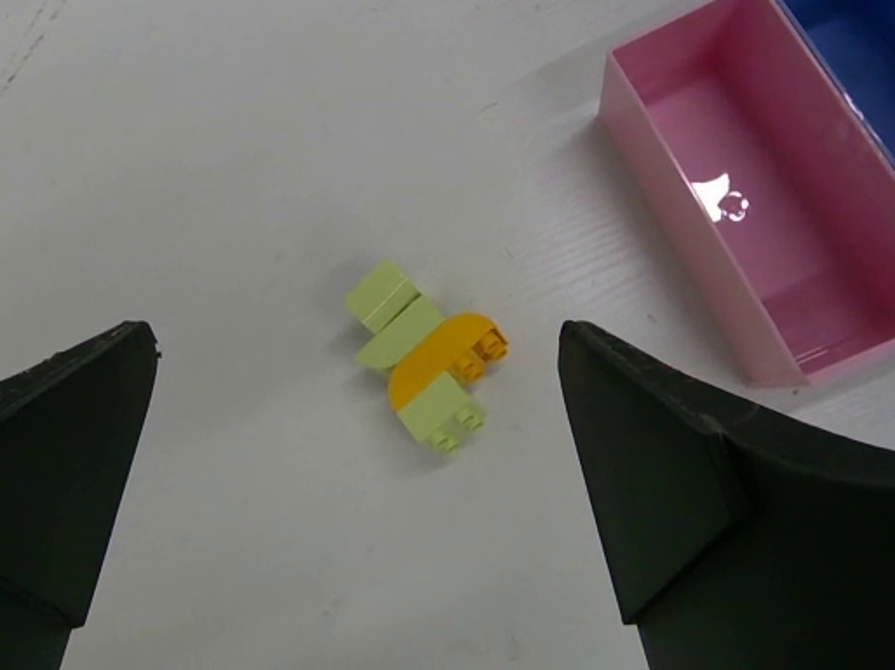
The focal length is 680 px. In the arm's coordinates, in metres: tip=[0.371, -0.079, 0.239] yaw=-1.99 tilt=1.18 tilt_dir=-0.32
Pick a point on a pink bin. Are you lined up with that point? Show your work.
Pink bin: at (787, 216)
Going straight down, the gripper lands at: (454, 398)
Error right in the picture ≈ 0.167 m
Error up in the picture ≈ 0.089 m
Picture right, in the arm's axes = (cos(yaw), sin(yaw)) = (cos(-1.99), sin(-1.99)) = (-0.407, -0.913)
Picture up, in the arm's axes = (-sin(yaw), cos(yaw)) = (0.913, -0.407)
Move = error right × picture right + error up × picture up = 0.167 × (-0.407, -0.913) + 0.089 × (0.913, -0.407) = (0.013, -0.189) m
New position = tip + move = (0.371, -0.079) + (0.013, -0.189) = (0.384, -0.268) m
Distance to move = √(0.013² + (-0.189)²) = 0.189 m
Lined up (within 0.02 m)? 0.189 ≥ 0.02, so no
